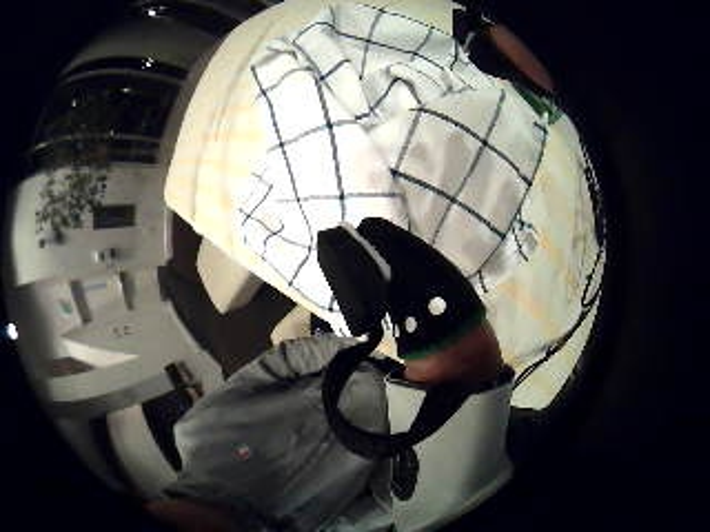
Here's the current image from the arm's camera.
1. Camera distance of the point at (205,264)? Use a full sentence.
The z-distance from the camera to the point at (205,264) is 0.973 m.
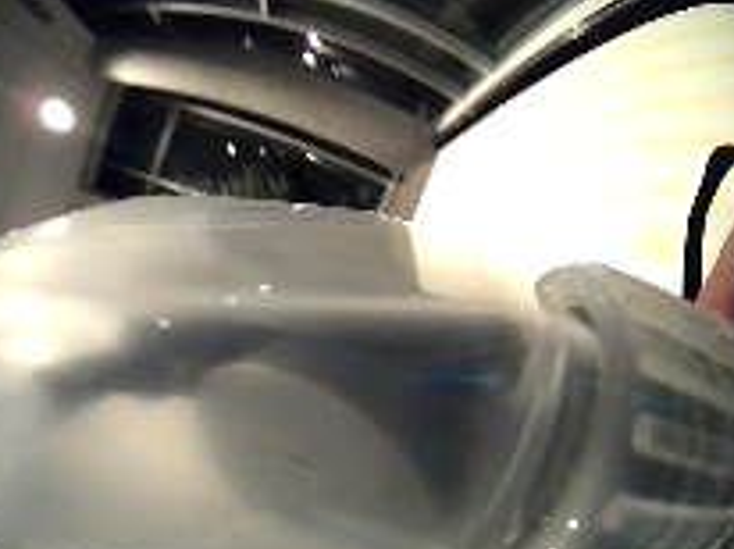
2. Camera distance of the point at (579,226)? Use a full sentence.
The z-distance from the camera to the point at (579,226) is 0.289 m.
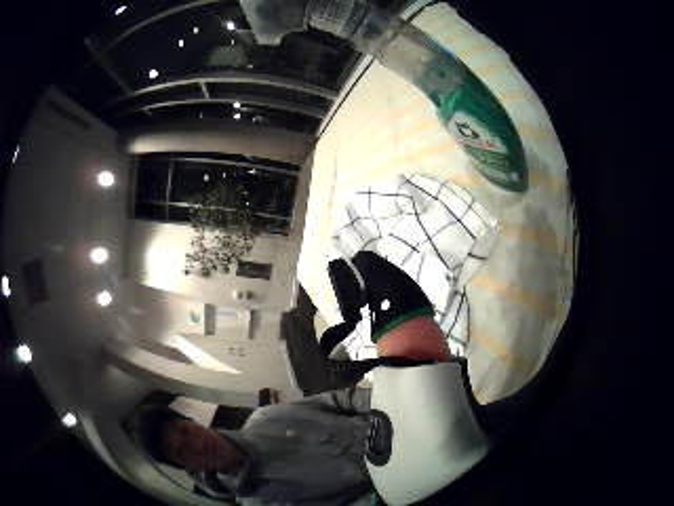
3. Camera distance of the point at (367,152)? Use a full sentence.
The z-distance from the camera to the point at (367,152) is 0.409 m.
